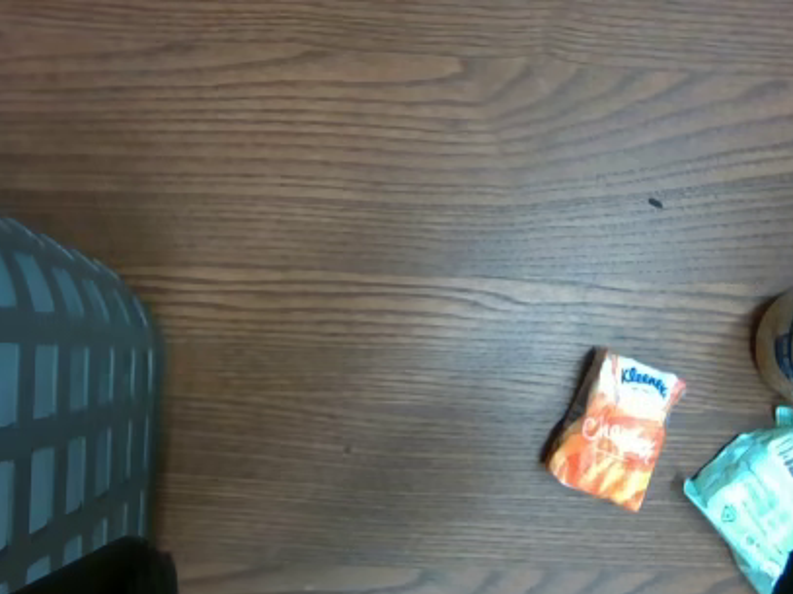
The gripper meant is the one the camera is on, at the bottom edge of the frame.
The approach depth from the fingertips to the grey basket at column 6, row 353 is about 4.0in.
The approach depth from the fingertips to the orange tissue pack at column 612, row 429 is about 8.0in.
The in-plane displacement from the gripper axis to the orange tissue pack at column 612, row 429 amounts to 2.9in right and 4.2in down.
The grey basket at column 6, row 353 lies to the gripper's left.
